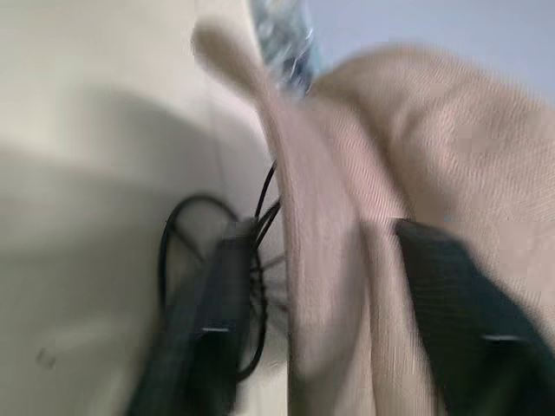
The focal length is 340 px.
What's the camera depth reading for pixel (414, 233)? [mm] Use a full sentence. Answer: The z-distance from the camera to pixel (414, 233) is 95 mm.
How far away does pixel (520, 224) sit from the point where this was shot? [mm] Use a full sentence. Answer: Pixel (520, 224) sits 101 mm from the camera.
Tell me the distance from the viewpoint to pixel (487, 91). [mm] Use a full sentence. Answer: Relative to the camera, pixel (487, 91) sits at a depth of 118 mm.
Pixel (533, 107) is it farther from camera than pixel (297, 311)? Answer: yes
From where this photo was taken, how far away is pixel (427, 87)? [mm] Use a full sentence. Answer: The z-distance from the camera to pixel (427, 87) is 125 mm.
